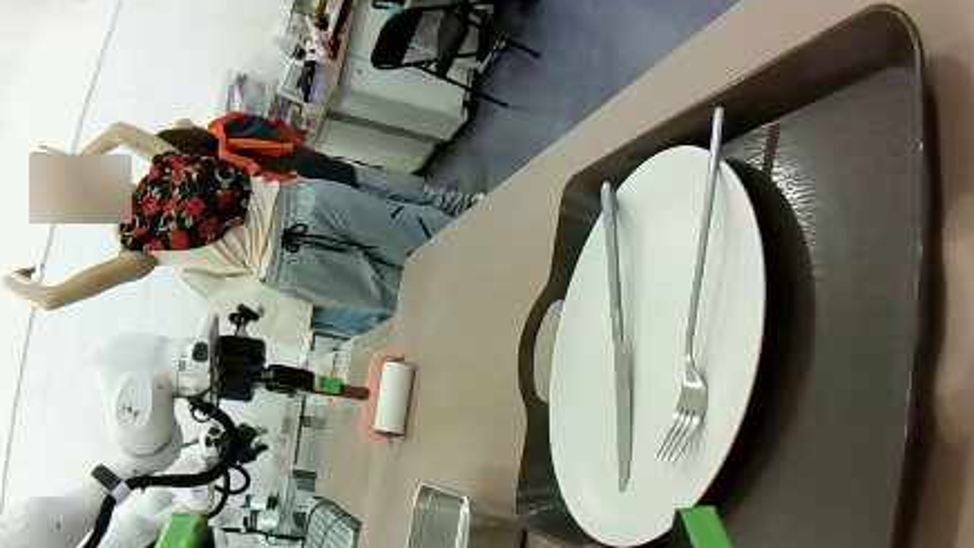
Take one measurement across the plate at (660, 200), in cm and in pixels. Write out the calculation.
True span ≈ 25.4 cm
Opposite edges: (618, 546), (697, 147)
Span in the image = sqrt((697 - 618)^2 + (546 - 147)^2) = 407 px
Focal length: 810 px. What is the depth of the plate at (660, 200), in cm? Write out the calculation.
Depth = focal length * true span / span in the image = 810 * 25.4 / 407 = 50.6 cm
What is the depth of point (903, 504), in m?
0.28
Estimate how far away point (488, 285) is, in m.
0.92
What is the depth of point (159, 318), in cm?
404.4
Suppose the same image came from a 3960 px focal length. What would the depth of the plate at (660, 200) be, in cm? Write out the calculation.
Depth = focal length * true span / span in the image = 3960 * 25.4 / 407 = 247.1 cm
